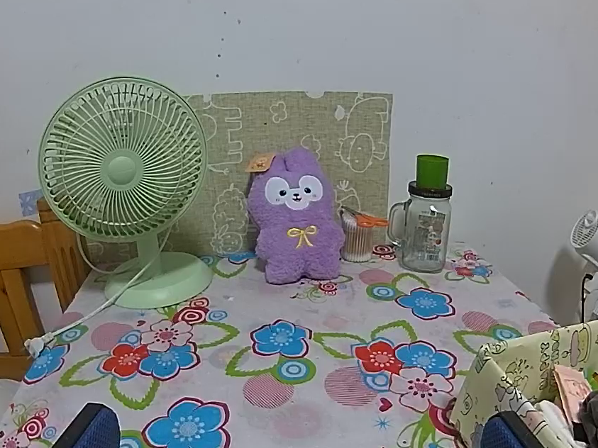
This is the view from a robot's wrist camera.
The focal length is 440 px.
Q: Camera-relative depth: does the green desk fan move closer or farther to get to the pale yellow patterned box @ column 570, row 405?
Options: closer | farther
A: closer
Q: Would a person carrying the pale yellow patterned box @ column 570, row 405 over to the purple plush bunny have to move it toward the right or the left side of the photo?
Options: right | left
A: left
Q: Does the purple plush bunny measure more than 200 mm in width?
Options: No | Yes
A: No
Q: If the robot picked up the pale yellow patterned box @ column 570, row 405 and carried it to the green lid, would that object end up farther from the camera or closer to it than where it started?
Options: farther | closer
A: farther
Q: If you use the green desk fan as a reference, is the pale yellow patterned box @ column 570, row 405 on the left or the right in the photo?
Options: left | right
A: right
